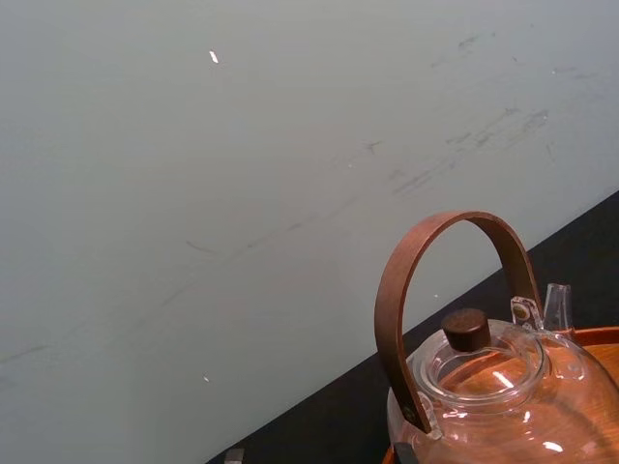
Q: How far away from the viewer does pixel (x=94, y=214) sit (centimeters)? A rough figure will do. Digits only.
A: 36
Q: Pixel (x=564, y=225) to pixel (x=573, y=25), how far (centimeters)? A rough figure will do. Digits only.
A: 24
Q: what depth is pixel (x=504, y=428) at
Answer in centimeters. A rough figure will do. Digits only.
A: 19
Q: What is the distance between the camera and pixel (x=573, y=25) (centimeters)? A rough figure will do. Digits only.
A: 45
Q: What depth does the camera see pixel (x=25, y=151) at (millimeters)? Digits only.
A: 337
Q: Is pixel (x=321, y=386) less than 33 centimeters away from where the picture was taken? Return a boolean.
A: False
